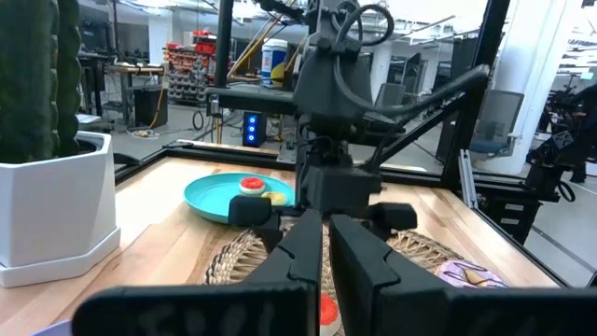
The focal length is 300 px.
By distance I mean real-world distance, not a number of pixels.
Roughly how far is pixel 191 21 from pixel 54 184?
3670 mm

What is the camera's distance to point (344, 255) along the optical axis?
0.258 feet

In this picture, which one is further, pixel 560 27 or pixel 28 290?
pixel 560 27

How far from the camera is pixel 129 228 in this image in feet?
1.157

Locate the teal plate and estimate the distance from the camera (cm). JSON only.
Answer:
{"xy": [210, 198], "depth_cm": 45.2}

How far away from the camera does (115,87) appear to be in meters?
3.118

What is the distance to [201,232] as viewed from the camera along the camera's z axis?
0.358 m

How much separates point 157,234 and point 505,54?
308.6 cm

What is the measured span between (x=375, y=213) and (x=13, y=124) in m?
0.313

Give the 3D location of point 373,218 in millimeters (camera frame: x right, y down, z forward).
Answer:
(68, 45, 284)

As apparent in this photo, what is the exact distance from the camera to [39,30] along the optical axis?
22.5 cm

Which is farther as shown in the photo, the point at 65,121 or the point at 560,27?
the point at 560,27

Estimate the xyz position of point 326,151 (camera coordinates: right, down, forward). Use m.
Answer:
(0.022, -0.016, 0.266)

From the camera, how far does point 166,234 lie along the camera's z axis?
0.348 metres

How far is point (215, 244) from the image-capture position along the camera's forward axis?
341mm

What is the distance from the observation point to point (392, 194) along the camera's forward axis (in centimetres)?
56.2

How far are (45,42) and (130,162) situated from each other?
32.2 centimetres

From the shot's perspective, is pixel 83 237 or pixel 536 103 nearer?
pixel 83 237
